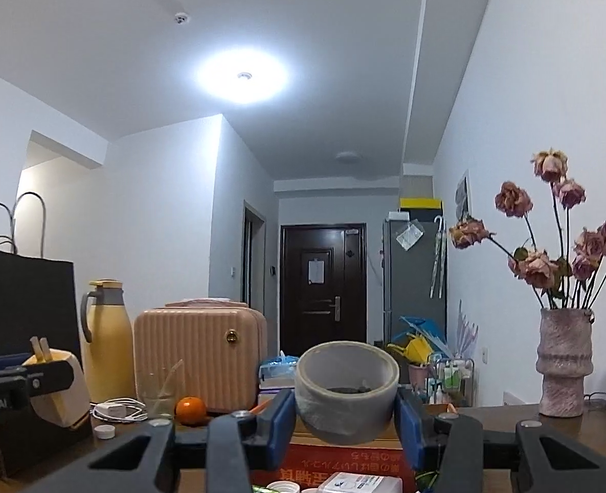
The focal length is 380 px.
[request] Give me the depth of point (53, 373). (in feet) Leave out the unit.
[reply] 0.6
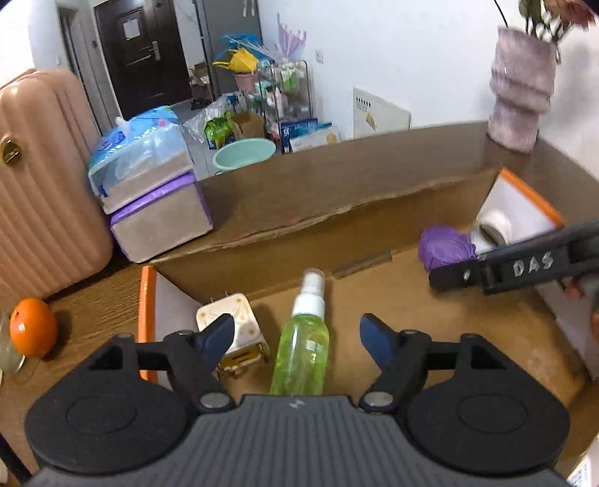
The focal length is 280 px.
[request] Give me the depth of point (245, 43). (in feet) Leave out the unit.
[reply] 5.9
